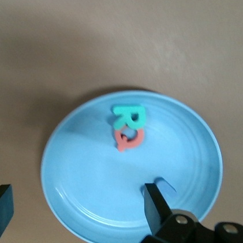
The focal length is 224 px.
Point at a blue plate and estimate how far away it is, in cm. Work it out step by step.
Pixel: (184, 139)
Endpoints: (44, 195), (214, 136)
Apparent size = sqrt((214 - 44)**2 + (195 - 136)**2) = 180 px
True size ~ 19.3 cm
Depth = focal length * true size / apparent size = 224 * 19.3 / 180 = 24.0 cm
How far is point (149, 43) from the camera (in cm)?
22.7
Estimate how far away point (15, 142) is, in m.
0.26
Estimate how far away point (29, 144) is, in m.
0.26
